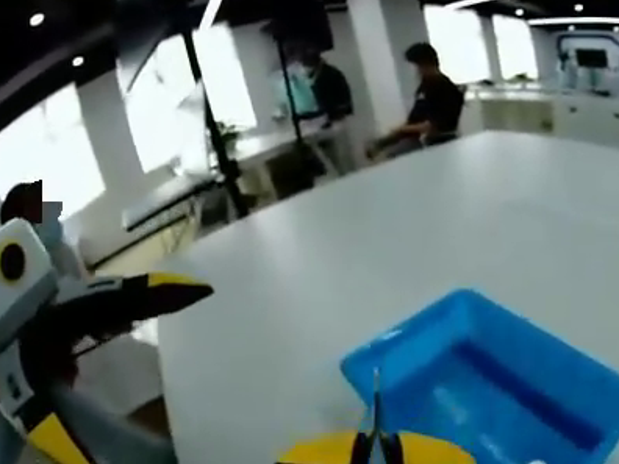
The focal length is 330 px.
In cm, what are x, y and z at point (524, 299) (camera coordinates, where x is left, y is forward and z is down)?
(-21.2, 27.4, 6.4)

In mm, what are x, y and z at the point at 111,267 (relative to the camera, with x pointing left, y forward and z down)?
(2328, 3355, 334)

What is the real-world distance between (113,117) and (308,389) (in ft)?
13.650

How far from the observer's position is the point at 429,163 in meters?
0.800

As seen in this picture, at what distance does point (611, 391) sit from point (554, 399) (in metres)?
0.053

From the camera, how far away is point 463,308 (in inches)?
9.40

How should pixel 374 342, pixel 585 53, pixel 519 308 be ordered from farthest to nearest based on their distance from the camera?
pixel 585 53, pixel 519 308, pixel 374 342

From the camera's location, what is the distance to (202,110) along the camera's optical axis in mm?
725

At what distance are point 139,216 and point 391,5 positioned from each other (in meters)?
3.636

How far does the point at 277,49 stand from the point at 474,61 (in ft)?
13.314

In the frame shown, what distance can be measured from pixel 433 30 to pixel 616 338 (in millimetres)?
5033

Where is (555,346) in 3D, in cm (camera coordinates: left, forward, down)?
(-15.6, 16.0, 7.1)

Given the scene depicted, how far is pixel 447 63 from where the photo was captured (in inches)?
162.36

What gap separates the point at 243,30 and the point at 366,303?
4.217 metres

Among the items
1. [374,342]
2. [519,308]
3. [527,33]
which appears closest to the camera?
[374,342]

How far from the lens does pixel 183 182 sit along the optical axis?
0.916m

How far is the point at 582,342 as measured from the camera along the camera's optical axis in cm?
19.9

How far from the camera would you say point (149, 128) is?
3.514 meters

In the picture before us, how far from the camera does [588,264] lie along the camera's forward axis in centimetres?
28.1

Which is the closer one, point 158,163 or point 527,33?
point 158,163

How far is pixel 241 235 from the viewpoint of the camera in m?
0.681

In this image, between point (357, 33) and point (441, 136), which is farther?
point (357, 33)

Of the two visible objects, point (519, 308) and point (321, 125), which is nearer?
point (519, 308)
